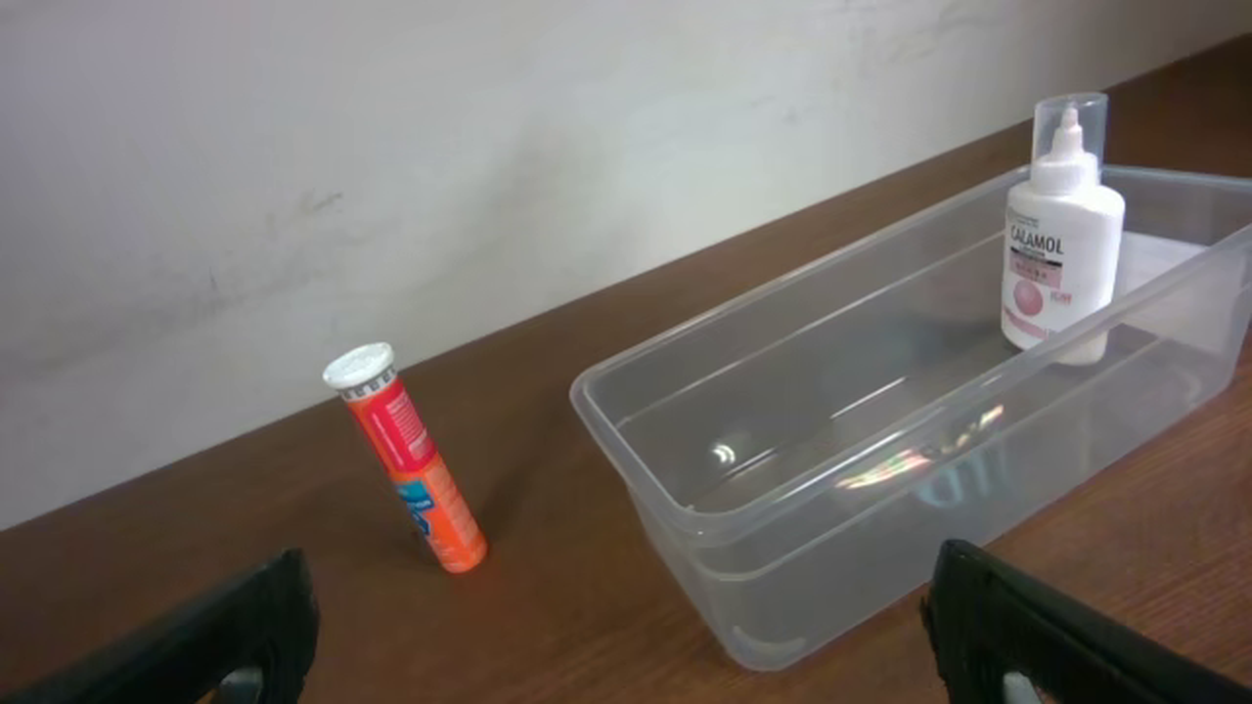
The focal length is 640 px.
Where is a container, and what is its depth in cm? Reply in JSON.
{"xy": [832, 429], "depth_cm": 36.9}
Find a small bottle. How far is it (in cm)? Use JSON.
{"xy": [1067, 212], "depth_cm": 32.4}
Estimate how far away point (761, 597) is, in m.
0.225
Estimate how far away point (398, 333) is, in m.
0.600
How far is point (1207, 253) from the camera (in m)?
0.252
